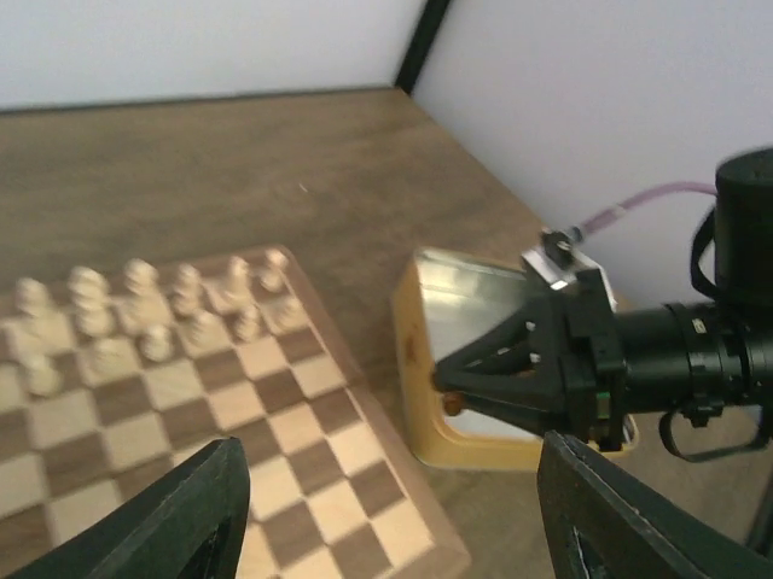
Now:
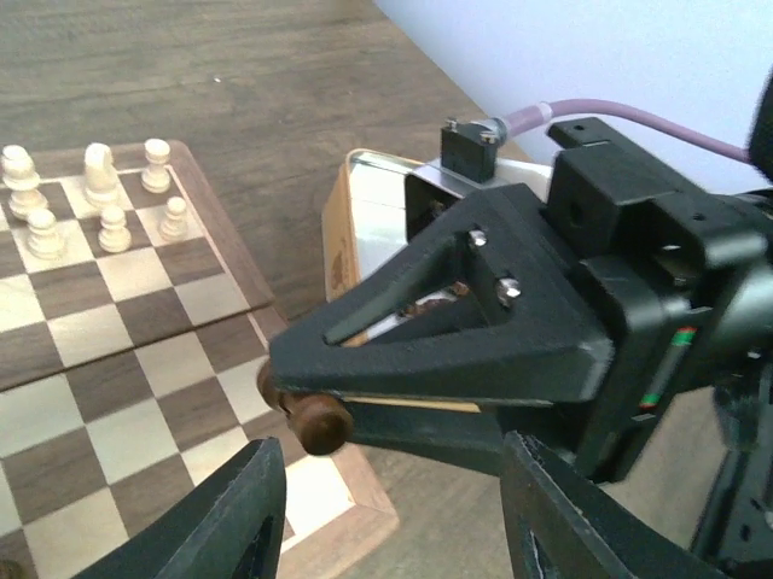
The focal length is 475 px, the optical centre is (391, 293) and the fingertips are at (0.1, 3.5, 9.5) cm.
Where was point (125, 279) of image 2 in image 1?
[255, 361]
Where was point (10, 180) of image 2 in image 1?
[181, 289]
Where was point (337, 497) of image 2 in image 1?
[423, 539]
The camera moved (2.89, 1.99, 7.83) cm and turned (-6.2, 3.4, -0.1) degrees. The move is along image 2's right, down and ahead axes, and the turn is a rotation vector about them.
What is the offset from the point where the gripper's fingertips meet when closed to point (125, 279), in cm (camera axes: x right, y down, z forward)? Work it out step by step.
In image 1: (255, 361)
Lens distortion: small
Without the rotation = (255, 361) rotated by (6.2, -3.4, 0.1) degrees = (225, 310)
Parallax in x = 225 − 125 = 100 px
Pixels from centre = 225 − 391 = -166 px
Depth = (focal length × move right − pixels from centre × move ahead) ÷ parallax = (475 × 2.89 − (-166) × 7.83) ÷ 100 = (1372.75 − (-1299.78)) ÷ 100 = 2672.53 ÷ 100 = 26.7 cm
Right of the camera = (x − centre x) × depth ÷ focal length = (125 − 391) × 26.7 ÷ 475 = -15.0 cm
Down from the camera = (y − centre y) × depth ÷ focal length = (279 − 293) × 26.7 ÷ 475 = -0.8 cm
Offset = (right, down, depth) − fingertips = (-15.0, -0.8, 26.7) − (0.1, 3.5, 9.5) = (-15.1, -4.3, 17.2) cm
Between the fingers? no
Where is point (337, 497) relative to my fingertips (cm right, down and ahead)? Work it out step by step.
In image 1: (423, 539)
Lens distortion: small
Without the rotation = (423, 539) rotated by (6.2, -3.4, 0.1) degrees = (394, 477)
Parallax in x = 394 − 337 = 57 px
Pixels from centre = 394 − 391 = 3 px
Depth = (focal length × move right − pixels from centre × move ahead) ÷ parallax = (475 × 2.89 − 3 × 7.83) ÷ 57 = (1372.75 − 23.49) ÷ 57 = 1349.26 ÷ 57 = 23.7 cm
Right of the camera = (x − centre x) × depth ÷ focal length = (337 − 391) × 23.7 ÷ 475 = -2.7 cm
Down from the camera = (y − centre y) × depth ÷ focal length = (497 − 293) × 23.7 ÷ 475 = 10.2 cm
Offset = (right, down, depth) − fingertips = (-2.7, 10.2, 23.7) − (0.1, 3.5, 9.5) = (-2.8, 6.7, 14.2) cm
Between the fingers? no
